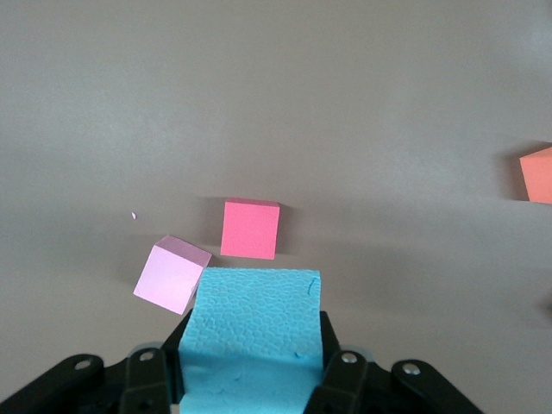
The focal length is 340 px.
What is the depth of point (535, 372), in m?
0.482
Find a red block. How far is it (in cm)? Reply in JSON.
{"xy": [249, 228], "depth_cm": 37.1}
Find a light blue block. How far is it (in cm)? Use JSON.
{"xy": [256, 328], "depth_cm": 13.2}
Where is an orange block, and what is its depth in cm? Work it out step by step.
Position in the image: (538, 174)
Edges: (535, 152), (535, 202)
Size in the image = 202 - 152 = 50 px
True size ~ 6.5 cm
Depth = focal length * true size / size in the image = 340 * 6.5 / 50 = 44.2 cm
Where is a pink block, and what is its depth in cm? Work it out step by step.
Position in the image: (171, 273)
Edges: (157, 304), (186, 242)
Size in the image = sqrt((186 - 157)**2 + (304 - 242)**2) = 68 px
True size ~ 7.9 cm
Depth = focal length * true size / size in the image = 340 * 7.9 / 68 = 39.5 cm
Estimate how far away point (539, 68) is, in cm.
42.8
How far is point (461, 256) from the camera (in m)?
0.453
